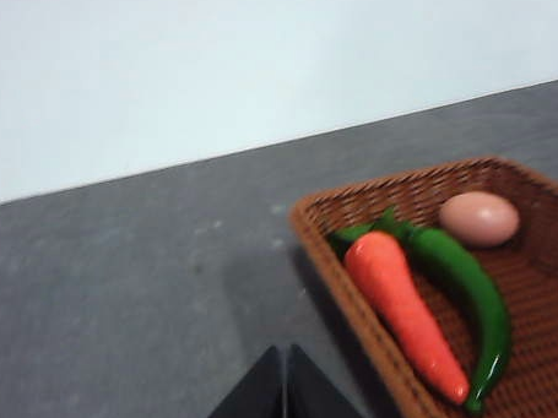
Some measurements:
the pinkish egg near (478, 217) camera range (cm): 42.5
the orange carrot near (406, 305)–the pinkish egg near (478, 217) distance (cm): 12.4
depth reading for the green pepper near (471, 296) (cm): 34.9
